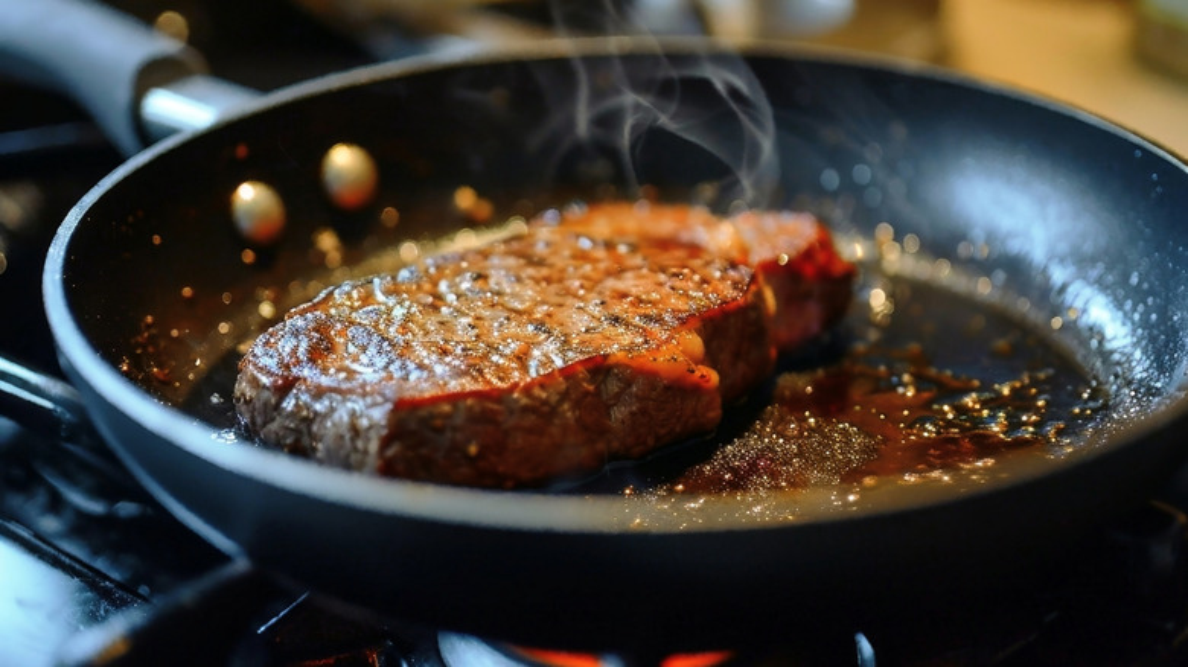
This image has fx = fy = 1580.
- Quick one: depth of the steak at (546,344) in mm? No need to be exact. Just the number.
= 358
